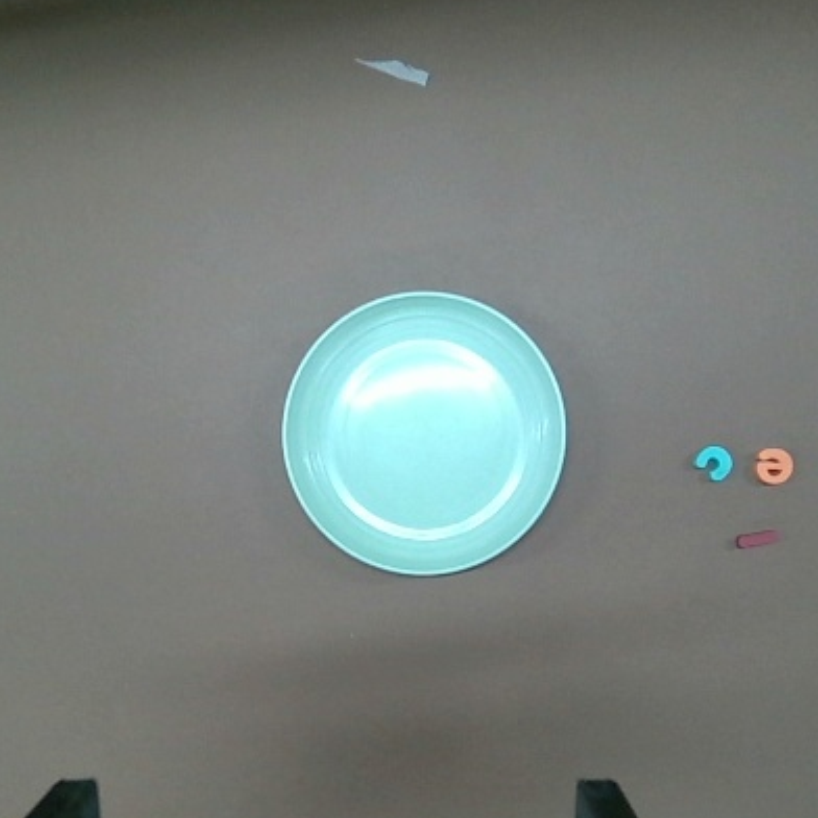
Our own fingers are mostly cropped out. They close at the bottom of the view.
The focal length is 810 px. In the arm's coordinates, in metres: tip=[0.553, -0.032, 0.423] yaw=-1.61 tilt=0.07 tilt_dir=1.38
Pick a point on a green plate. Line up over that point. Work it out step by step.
Green plate: pixel (422, 420)
Going straight down, the gripper lands at: (419, 532)
Error right in the image ~ 0.003 m
Error up in the image ~ 0.080 m
Image right, in the arm's axes = (cos(yaw), sin(yaw)) = (cos(-1.61), sin(-1.61)) = (-0.039, -0.999)
Image up, in the arm's axes = (-sin(yaw), cos(yaw)) = (0.999, -0.039)
Move = error right * image right + error up * image up = 0.003 * (-0.039, -0.999) + 0.080 * (0.999, -0.039) = (0.080, -0.006) m
Goal = tip + move = (0.553, -0.032) + (0.080, -0.006) = (0.633, -0.038) m
Length of the move = sqrt(0.080**2 + (-0.006)**2) = 0.080 m
Lined up to begin with (within 0.02 m)? 0.080 >= 0.02, so no
